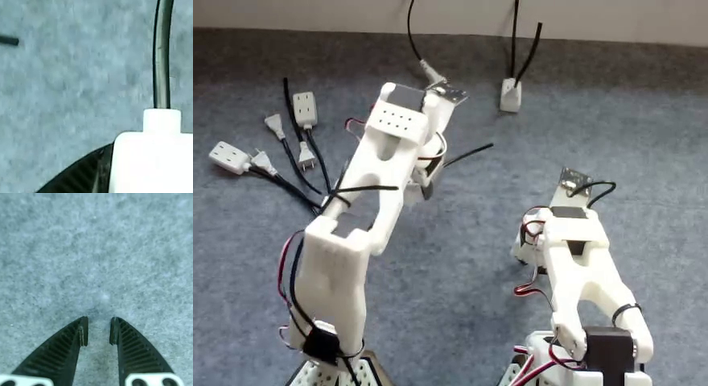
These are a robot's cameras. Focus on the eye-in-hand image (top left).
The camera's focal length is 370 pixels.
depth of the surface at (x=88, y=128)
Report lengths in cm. about 17.0 centimeters
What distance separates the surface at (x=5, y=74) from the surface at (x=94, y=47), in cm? about 4.0 centimeters
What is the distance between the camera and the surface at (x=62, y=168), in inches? about 7.2 inches
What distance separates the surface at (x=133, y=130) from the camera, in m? about 0.167 meters
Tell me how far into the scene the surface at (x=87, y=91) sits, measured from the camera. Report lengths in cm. about 16.0 centimeters
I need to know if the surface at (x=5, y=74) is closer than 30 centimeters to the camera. yep
